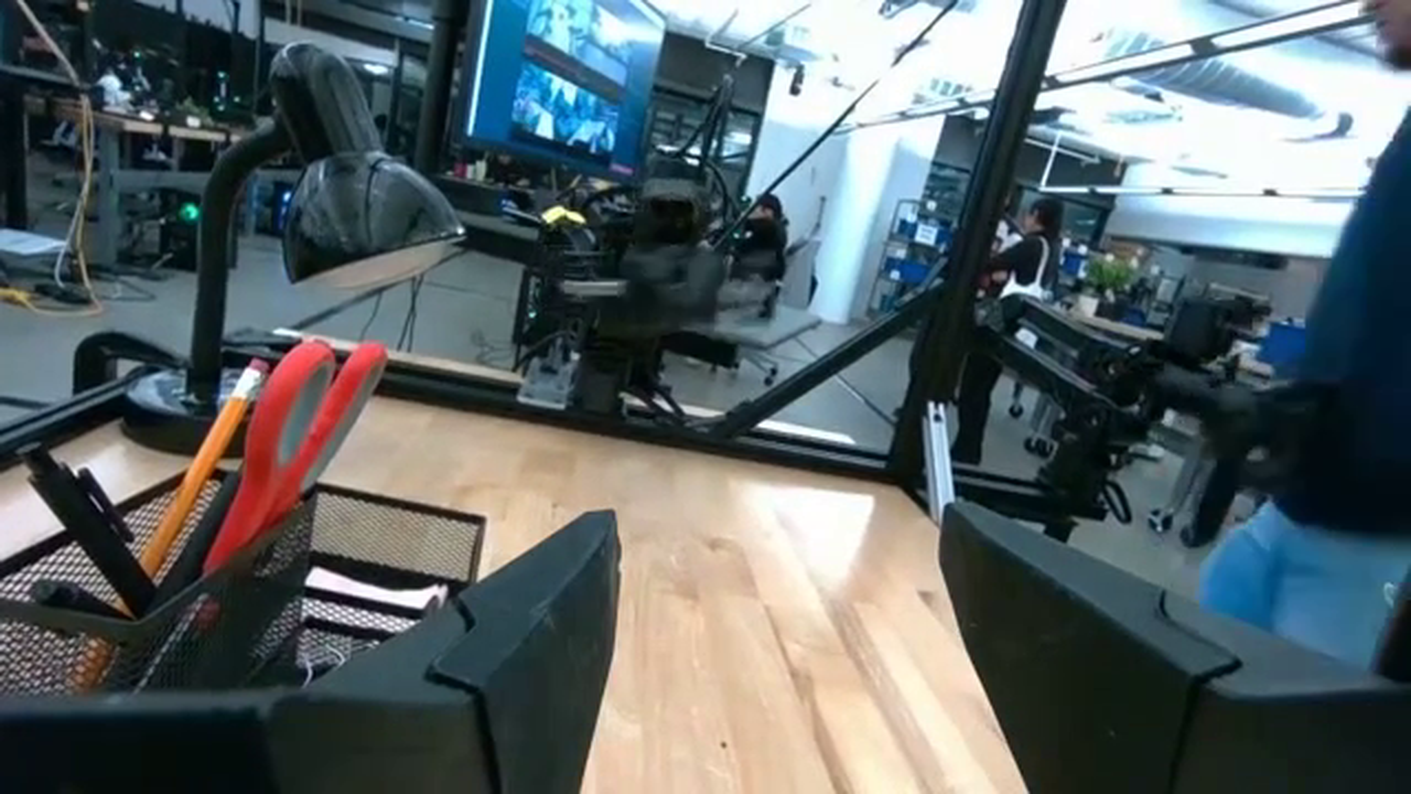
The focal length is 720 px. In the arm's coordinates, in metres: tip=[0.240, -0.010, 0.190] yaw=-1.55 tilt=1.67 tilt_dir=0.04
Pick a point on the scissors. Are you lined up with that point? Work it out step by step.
Scissors: pixel (285, 453)
Spot straight below the gripper: below the picture
Offset right in the picture ≈ -0.148 m
Offset up in the picture ≈ 0.134 m
Picture right, in the arm's axes = (cos(yaw), sin(yaw)) = (cos(-1.55), sin(-1.55)) = (0.021, -1.000)
Picture up, in the arm's axes = (-sin(yaw), cos(yaw)) = (1.000, 0.021)
Move = offset right × picture right + offset up × picture up = -0.148 × (0.021, -1.000) + 0.134 × (1.000, 0.021) = (0.131, 0.151) m
New position = tip + move = (0.240, -0.010) + (0.131, 0.151) = (0.371, 0.141) m
Distance to move = √(0.131² + 0.151²) = 0.200 m
Lined up (within 0.02 m)? 0.200 ≥ 0.02, so no
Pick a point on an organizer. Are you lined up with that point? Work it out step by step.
Organizer: pixel (386, 552)
Spot straight below the gripper: below the picture
Offset right in the picture ≈ -0.165 m
Offset up in the picture ≈ 0.279 m
Picture right, in the arm's axes = (cos(yaw), sin(yaw)) = (cos(-1.55), sin(-1.55)) = (0.021, -1.000)
Picture up, in the arm's axes = (-sin(yaw), cos(yaw)) = (1.000, 0.021)
Move = offset right × picture right + offset up × picture up = -0.165 × (0.021, -1.000) + 0.279 × (1.000, 0.021) = (0.276, 0.171) m
New position = tip + move = (0.240, -0.010) + (0.276, 0.171) = (0.516, 0.161) m
Distance to move = √(0.276² + 0.171²) = 0.325 m
Lined up (within 0.02 m)? 0.325 ≥ 0.02, so no
